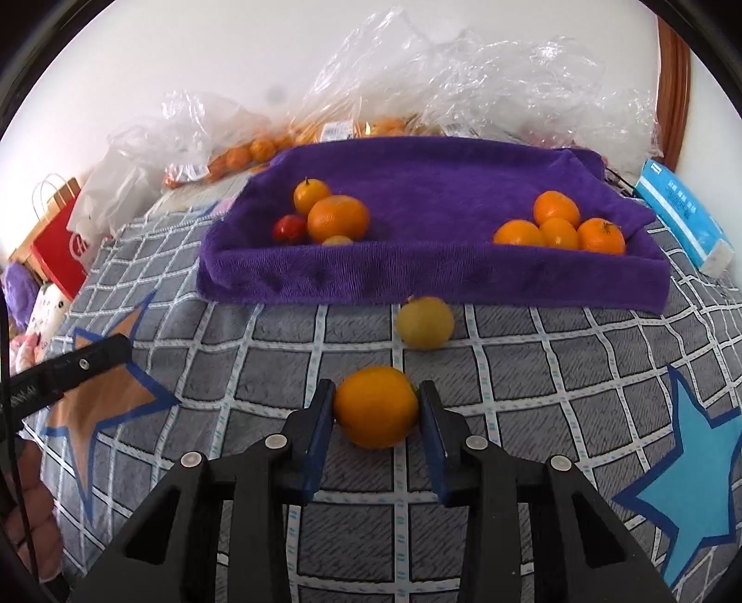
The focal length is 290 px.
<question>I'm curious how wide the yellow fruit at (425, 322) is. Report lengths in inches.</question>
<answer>1.1</answer>
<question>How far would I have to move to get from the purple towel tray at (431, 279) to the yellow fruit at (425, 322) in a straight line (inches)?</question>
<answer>1.1</answer>
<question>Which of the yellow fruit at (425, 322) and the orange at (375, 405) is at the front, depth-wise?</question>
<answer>orange</answer>
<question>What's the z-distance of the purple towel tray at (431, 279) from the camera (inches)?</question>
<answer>5.8</answer>
